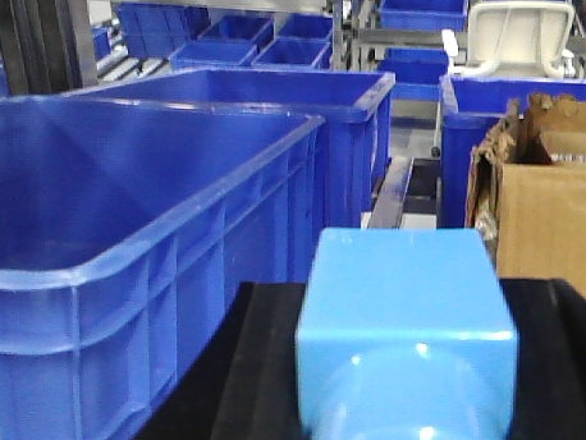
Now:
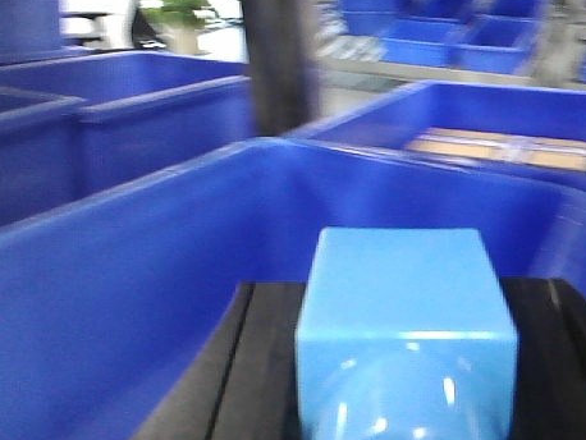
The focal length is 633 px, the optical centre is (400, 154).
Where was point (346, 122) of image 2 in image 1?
[111, 88]
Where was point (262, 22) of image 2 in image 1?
[21, 7]
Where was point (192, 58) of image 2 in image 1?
out of view
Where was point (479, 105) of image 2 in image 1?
[255, 88]
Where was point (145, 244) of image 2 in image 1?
out of view
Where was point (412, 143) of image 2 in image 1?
hidden
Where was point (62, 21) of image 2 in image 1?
out of view
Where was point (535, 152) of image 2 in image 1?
hidden
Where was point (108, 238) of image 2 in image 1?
out of view
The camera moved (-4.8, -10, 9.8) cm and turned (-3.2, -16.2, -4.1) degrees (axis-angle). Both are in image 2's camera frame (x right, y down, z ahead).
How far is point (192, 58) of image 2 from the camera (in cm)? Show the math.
Same point in image 1: out of view, so can't triangulate
Depth by eye ~ 102.6 cm
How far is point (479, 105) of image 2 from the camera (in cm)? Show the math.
Same point in image 1: (255, 88)
Lens distortion: small
With the camera's turn undone = (255, 88) rotated by (3.2, 16.2, 4.1) degrees = (442, 50)
Parallax in y = 50 - 105 = -55 px
Pixels from centre = 50 - 154 = -104 px
Depth = (focal length * move down - pixels from centre * move ahead) / parallax = (633 * (-10) - (-104) * 9.8) / (-55) = (-6330 - (-1019.2)) / (-55) = -5310.8 / (-55) = 96.6 cm
